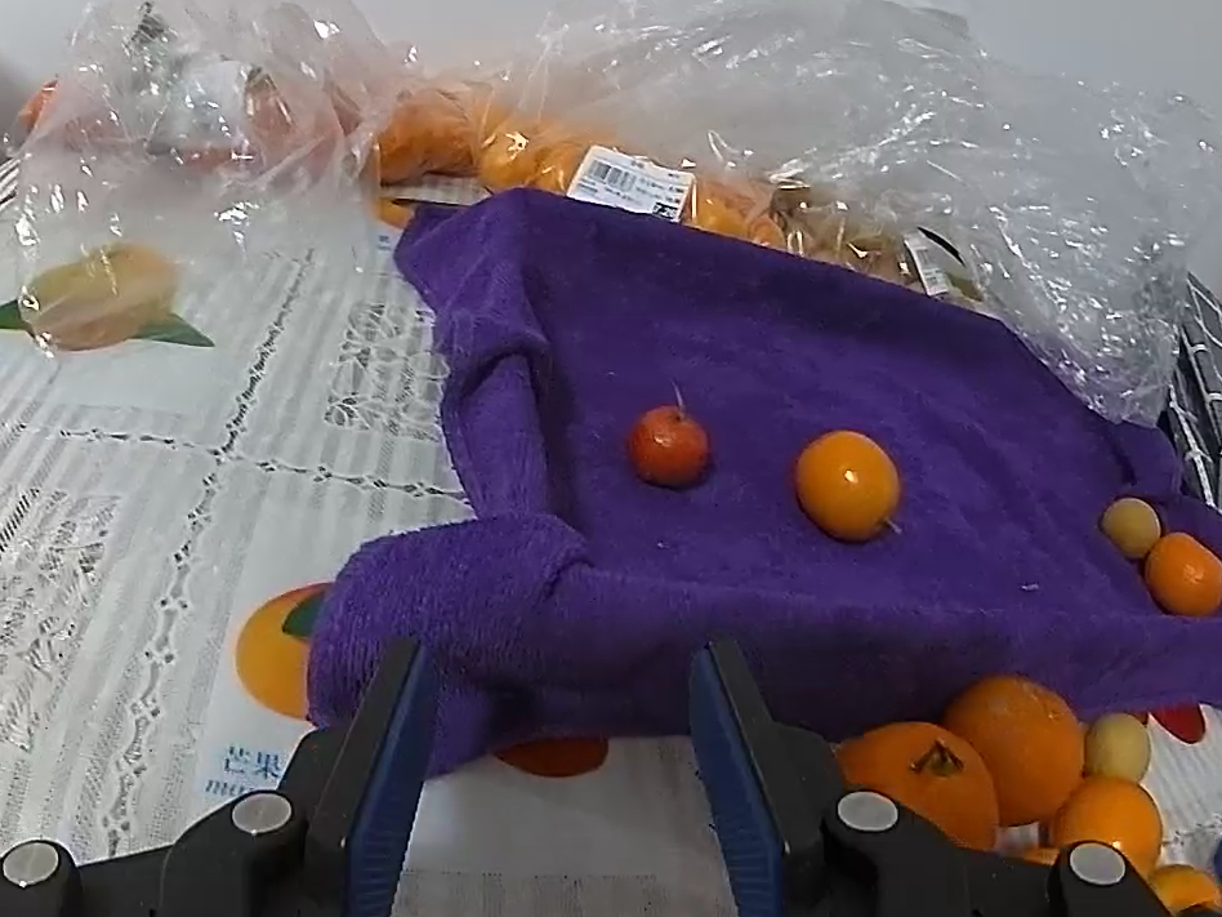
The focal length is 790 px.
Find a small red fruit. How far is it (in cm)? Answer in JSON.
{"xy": [672, 453], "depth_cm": 22.6}
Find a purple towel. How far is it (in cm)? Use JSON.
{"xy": [563, 610], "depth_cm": 14.5}
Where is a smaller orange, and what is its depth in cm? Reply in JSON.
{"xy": [1107, 808], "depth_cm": 14.7}
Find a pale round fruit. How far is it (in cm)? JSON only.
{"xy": [1115, 744], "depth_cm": 17.7}
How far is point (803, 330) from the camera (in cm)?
34.2
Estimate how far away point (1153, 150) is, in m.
0.279
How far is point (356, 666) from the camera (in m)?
0.141
